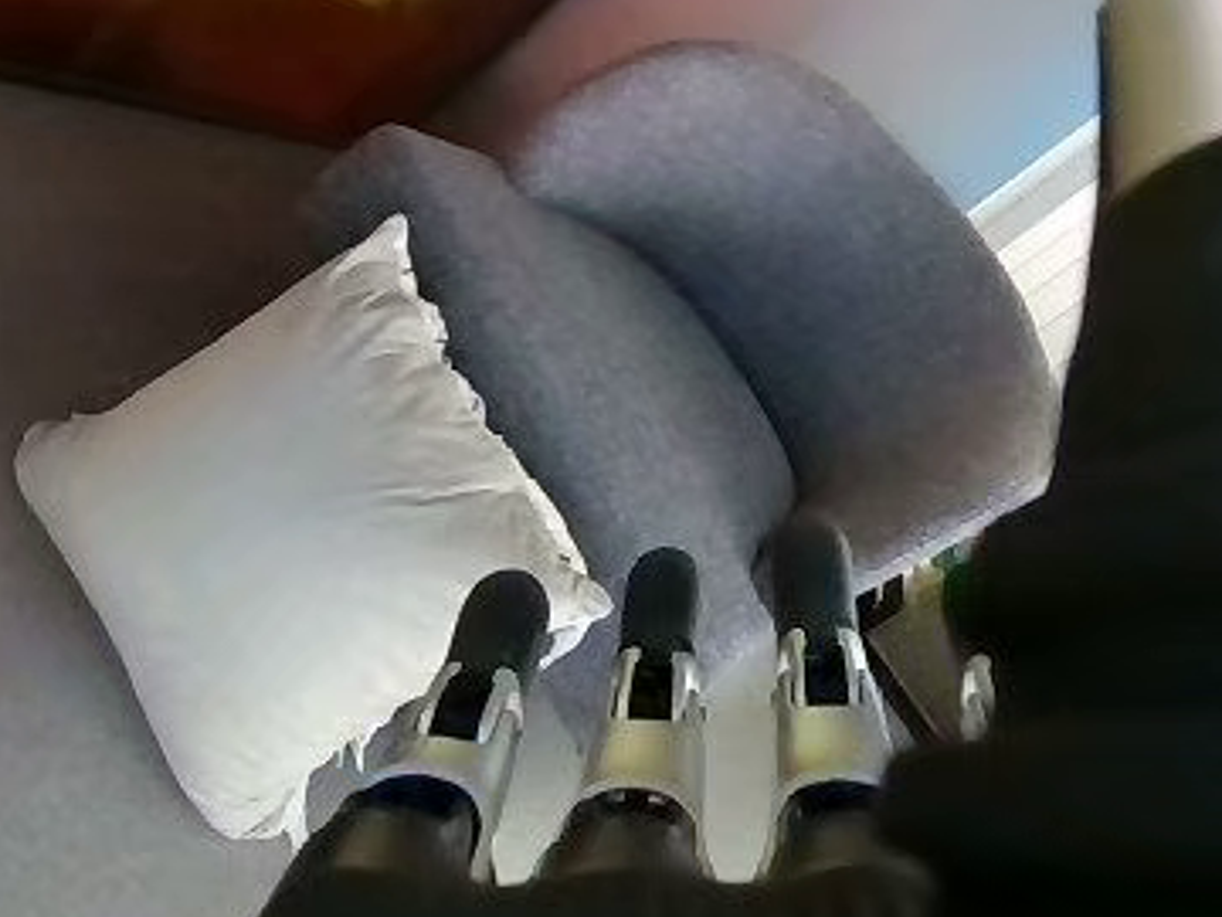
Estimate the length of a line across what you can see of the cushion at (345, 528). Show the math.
True size ≈ 34.9 cm
Edge pixels: (120, 651), (505, 442)
Apparent size = √((505 − 120)² + (651 − 442)²) = 438 px
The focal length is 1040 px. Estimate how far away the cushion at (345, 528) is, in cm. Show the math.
Depth = focal length × true size ÷ apparent size = 1040 × 34.9 ÷ 438 = 82.9 cm
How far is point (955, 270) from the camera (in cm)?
150.6
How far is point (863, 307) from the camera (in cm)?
149.6
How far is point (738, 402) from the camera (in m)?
1.41
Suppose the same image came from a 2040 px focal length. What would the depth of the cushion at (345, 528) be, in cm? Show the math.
Depth = focal length × true size ÷ apparent size = 2040 × 34.9 ÷ 438 = 162.5 cm
